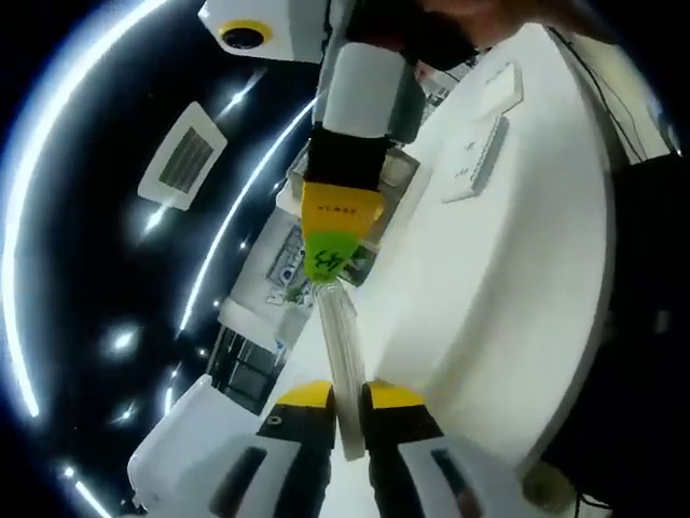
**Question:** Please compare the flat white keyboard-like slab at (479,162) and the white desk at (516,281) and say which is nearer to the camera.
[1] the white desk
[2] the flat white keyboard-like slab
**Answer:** 1

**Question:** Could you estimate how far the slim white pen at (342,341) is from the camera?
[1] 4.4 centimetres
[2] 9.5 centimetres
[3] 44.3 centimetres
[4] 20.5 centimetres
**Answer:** 2

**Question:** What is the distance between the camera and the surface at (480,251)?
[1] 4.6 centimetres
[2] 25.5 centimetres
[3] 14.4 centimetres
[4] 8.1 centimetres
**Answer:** 3

